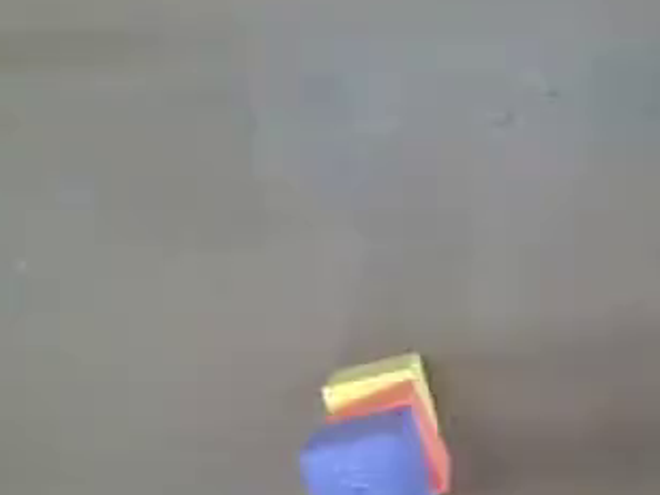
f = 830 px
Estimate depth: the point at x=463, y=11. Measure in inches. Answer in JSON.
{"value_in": 22.5}
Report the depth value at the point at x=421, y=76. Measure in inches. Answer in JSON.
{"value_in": 22.9}
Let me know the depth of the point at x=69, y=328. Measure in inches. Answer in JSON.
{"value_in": 25.1}
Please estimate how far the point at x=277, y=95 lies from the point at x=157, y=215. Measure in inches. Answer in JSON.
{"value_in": 4.8}
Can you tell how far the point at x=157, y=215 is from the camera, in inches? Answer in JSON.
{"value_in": 24.4}
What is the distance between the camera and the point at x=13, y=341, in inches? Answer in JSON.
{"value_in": 25.4}
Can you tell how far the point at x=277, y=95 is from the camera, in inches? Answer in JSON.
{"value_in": 23.6}
